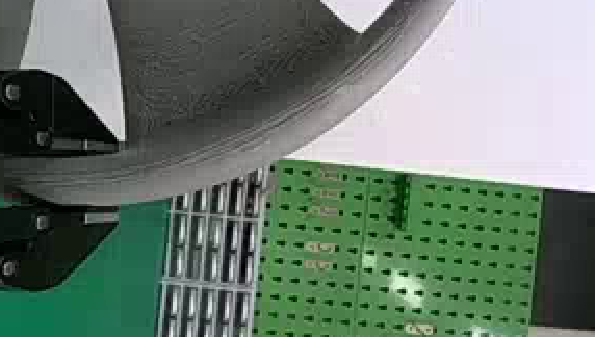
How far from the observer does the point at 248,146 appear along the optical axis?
12.5cm

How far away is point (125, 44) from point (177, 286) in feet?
3.245

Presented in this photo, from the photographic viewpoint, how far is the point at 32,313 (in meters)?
0.498

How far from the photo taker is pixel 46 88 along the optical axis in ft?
0.388

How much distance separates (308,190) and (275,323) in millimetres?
377

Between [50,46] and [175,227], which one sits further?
[175,227]

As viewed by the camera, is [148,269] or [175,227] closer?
[148,269]

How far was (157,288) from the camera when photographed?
3.390 ft

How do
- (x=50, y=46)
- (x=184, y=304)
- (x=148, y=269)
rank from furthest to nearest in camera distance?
(x=184, y=304), (x=148, y=269), (x=50, y=46)

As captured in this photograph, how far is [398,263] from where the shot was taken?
1234 mm

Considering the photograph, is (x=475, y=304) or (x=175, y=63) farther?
(x=475, y=304)

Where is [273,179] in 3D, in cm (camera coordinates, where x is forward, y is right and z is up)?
(123.7, -6.6, -3.2)

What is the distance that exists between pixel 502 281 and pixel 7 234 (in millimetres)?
1334

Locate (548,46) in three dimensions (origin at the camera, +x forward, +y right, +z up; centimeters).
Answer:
(37.1, 20.7, 10.0)

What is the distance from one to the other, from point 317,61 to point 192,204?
38.12 inches

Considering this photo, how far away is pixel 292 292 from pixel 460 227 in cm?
50.0

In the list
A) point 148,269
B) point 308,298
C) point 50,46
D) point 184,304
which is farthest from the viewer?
point 308,298

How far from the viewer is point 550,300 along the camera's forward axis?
1.310 m

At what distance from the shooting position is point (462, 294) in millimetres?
1233

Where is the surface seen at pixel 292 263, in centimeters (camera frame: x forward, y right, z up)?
(122.9, -1.4, -26.1)

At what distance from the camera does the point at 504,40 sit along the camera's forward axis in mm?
370

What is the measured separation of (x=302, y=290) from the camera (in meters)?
1.226

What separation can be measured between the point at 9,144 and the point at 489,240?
129.9 centimetres
